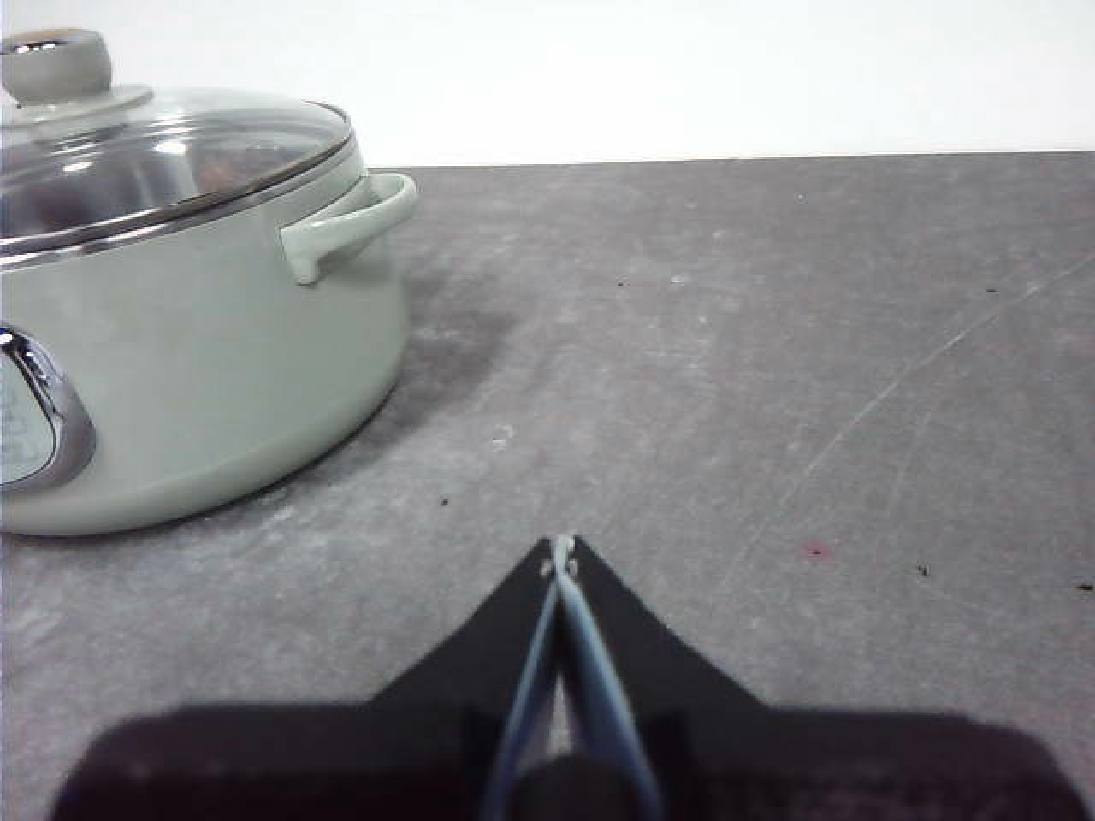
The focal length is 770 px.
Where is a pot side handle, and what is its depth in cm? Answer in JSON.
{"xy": [332, 230], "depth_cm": 30.9}
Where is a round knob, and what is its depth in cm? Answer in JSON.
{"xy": [59, 64], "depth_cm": 31.9}
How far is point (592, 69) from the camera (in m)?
0.733
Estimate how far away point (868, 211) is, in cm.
58.8
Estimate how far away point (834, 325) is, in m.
0.445
